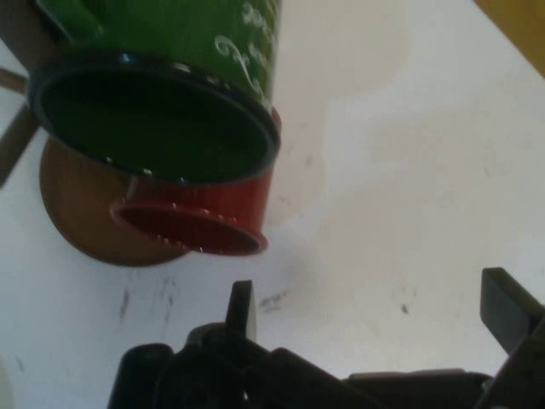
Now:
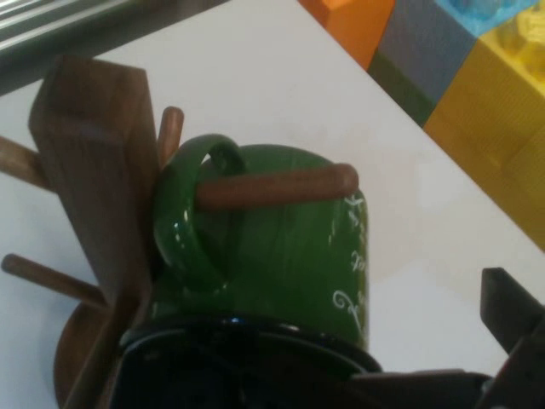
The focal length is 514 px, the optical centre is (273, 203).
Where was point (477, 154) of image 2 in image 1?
out of view
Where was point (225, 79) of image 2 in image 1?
out of view
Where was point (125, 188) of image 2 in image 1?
out of view
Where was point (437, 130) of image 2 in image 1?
out of view
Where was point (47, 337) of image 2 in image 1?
[33, 159]
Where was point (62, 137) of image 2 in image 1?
out of view
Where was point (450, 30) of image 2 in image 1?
out of view
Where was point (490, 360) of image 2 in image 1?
[461, 172]
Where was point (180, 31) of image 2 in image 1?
out of view
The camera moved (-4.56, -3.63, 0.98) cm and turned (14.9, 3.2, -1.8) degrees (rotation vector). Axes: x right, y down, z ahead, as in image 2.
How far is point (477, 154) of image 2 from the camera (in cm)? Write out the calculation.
Same point in image 1: out of view, so can't triangulate
Estimated depth: about 86.5 cm
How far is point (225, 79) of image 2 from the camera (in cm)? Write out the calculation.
Same point in image 1: out of view, so can't triangulate
Estimated depth: about 53.4 cm
